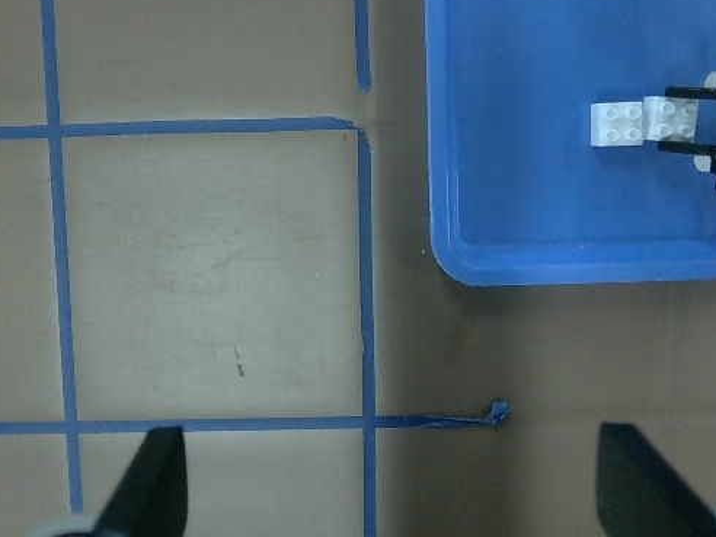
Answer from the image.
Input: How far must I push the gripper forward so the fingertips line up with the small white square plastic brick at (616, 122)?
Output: 34.8 cm
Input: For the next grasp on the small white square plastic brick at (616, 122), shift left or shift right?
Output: right
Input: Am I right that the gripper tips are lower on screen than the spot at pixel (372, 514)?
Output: no
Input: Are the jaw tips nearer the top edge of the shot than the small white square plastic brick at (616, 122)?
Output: no
